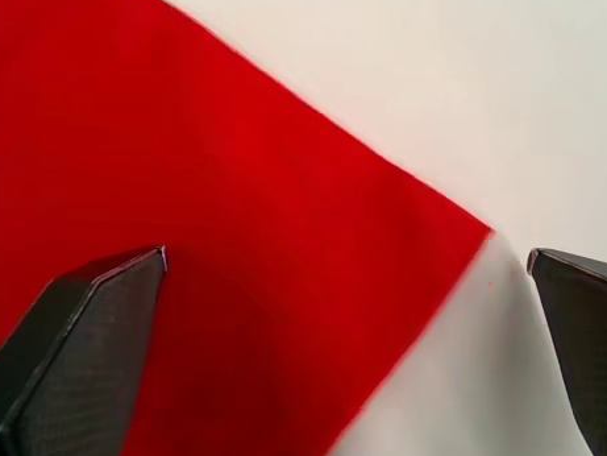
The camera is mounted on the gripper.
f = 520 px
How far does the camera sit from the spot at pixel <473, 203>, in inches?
roughly 4.1 inches
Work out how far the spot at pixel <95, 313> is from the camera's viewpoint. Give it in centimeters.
roughly 7.0 centimeters
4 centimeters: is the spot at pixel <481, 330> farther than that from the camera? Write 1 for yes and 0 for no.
1
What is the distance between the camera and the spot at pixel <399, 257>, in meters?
roughly 0.101 meters
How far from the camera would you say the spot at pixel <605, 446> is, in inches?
roughly 3.0 inches
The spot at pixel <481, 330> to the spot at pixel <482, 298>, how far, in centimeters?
roughly 0.6 centimeters
